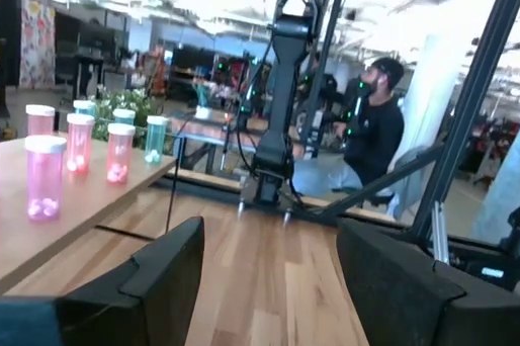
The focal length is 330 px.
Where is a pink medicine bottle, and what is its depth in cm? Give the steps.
Pixel: (119, 130)
Opposite edges: (119, 182), (122, 124)
Apparent span = sqrt((122 - 119)^2 + (182 - 124)^2) = 58 px
Actual span: about 6.3 cm
Distance from the camera = focal length * actual span / apparent span = 330 * 6.3 / 58 = 35.8 cm
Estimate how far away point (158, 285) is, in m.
0.063
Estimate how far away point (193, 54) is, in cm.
502.3
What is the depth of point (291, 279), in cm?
50.9
